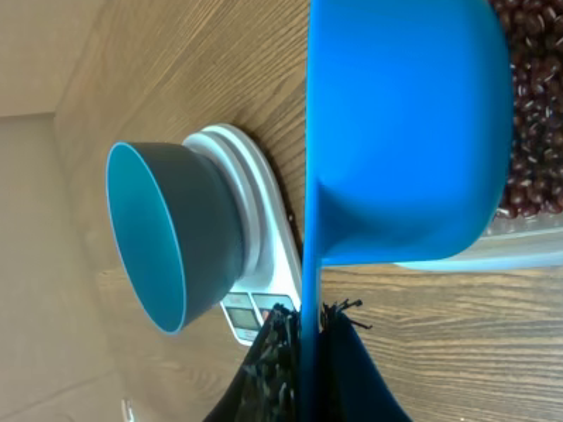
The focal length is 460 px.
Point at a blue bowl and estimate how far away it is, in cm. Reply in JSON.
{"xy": [172, 208], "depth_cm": 32.4}
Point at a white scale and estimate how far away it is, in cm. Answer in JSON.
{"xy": [265, 287], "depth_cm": 40.7}
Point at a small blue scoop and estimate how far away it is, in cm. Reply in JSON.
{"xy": [411, 89], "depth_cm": 9.7}
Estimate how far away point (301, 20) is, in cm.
33.2
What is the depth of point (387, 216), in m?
0.099
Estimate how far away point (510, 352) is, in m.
0.255
